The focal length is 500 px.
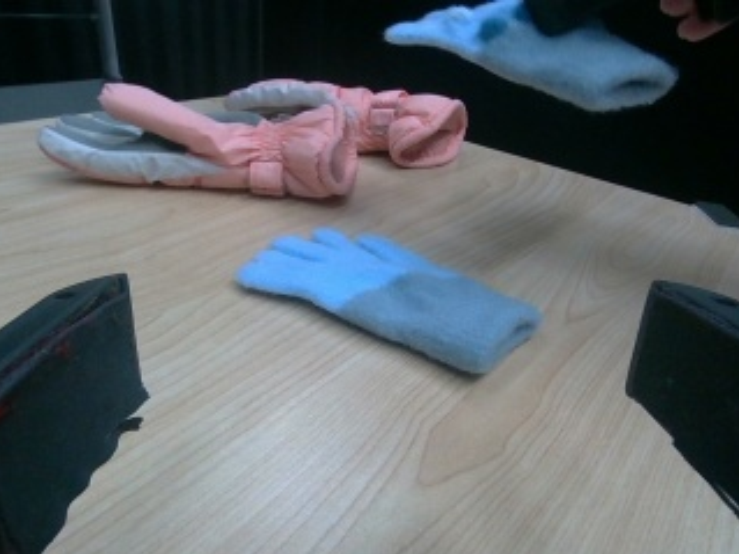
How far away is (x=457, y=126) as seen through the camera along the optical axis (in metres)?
0.46

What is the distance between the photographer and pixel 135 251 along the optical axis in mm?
258

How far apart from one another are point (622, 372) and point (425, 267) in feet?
0.32

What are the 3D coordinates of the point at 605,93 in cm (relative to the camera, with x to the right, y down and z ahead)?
(10.2, -8.0, 22.5)

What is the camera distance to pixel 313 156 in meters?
0.31

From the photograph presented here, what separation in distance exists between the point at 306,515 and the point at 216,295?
12.0cm

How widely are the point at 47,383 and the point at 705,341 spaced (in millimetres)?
95

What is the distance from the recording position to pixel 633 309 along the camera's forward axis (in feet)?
0.87

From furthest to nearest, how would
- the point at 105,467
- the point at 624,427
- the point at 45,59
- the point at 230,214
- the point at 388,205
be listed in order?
the point at 45,59 > the point at 388,205 > the point at 230,214 > the point at 624,427 > the point at 105,467

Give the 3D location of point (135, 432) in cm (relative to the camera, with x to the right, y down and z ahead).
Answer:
(-7.6, 5.1, 15.9)

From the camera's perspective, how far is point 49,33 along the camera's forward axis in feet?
2.86

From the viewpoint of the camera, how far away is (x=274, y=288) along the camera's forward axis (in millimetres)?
232

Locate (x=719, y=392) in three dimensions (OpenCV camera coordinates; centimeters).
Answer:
(5.1, 1.7, 7.7)

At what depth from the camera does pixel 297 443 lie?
164mm

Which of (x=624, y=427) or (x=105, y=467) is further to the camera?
(x=624, y=427)

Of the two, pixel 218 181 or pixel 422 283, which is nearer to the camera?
pixel 422 283

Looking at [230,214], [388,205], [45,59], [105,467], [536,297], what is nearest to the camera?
[105,467]

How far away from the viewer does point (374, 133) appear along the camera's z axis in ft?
1.39

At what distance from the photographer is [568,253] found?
12.35 inches

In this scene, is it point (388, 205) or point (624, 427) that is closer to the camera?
point (624, 427)

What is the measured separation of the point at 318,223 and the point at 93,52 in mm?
881

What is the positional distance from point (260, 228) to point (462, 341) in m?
0.15

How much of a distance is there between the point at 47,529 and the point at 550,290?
0.823ft
